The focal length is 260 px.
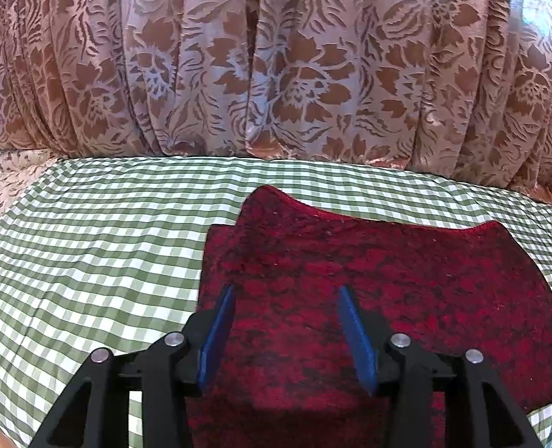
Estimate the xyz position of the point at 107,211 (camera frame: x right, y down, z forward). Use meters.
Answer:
(-0.272, -0.021, 0.357)

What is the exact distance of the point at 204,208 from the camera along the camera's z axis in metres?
0.36

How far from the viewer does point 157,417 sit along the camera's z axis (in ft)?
0.14

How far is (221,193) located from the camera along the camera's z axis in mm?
390

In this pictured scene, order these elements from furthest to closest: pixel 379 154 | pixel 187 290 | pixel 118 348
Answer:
pixel 379 154, pixel 187 290, pixel 118 348

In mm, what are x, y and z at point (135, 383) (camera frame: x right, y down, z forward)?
(-45, 50, 62)

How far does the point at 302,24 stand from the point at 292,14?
3.5 centimetres

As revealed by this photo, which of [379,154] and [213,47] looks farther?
[379,154]

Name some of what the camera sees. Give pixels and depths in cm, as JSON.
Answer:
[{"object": "green checked tablecloth", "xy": [95, 240], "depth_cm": 30.8}, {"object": "floral brown curtain", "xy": [285, 50], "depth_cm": 39.9}]

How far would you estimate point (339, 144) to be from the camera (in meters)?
0.51

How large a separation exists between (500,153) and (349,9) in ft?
1.65

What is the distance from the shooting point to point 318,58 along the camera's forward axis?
376 millimetres

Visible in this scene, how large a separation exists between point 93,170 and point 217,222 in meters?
0.36

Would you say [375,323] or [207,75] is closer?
[375,323]

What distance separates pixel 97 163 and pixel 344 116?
0.54m

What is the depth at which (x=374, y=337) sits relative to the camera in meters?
0.08

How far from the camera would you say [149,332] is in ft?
0.69

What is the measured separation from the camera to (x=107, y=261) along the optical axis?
278mm
